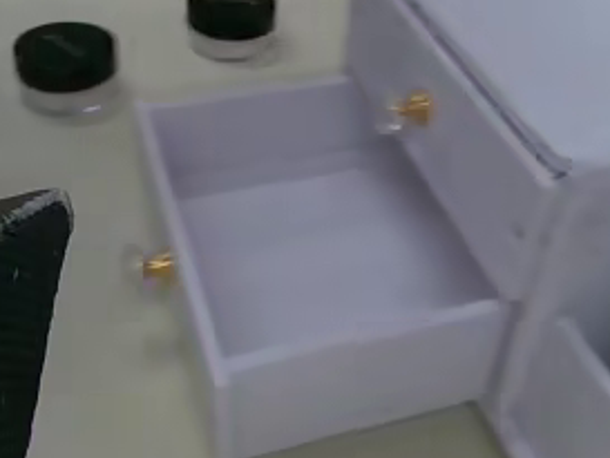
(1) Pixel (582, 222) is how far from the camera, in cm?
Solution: Estimated at 25.1 cm.
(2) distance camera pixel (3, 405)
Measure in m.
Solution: Around 0.083 m.
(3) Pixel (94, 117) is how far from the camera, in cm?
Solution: It's about 43.3 cm away.
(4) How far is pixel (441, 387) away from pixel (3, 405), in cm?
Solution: Around 23.6 cm, point to point.
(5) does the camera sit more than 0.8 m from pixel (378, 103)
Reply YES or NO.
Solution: NO
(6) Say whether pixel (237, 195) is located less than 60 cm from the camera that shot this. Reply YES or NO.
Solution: YES
